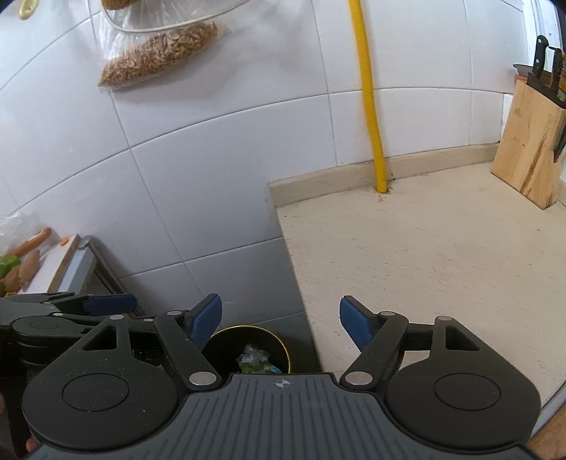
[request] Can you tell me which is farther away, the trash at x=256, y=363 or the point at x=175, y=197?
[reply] The trash at x=256, y=363 sits farther back.
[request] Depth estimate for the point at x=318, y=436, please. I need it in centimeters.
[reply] Somewhere near 4.0 cm.
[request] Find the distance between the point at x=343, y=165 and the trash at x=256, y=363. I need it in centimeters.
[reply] About 49.1 cm.
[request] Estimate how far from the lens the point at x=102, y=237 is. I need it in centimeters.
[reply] 43.9 cm from the camera.
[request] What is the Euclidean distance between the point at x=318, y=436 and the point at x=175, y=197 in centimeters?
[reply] ~44.3 cm
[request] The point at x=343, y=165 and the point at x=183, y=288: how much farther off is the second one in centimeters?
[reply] Around 10.6 cm deeper.
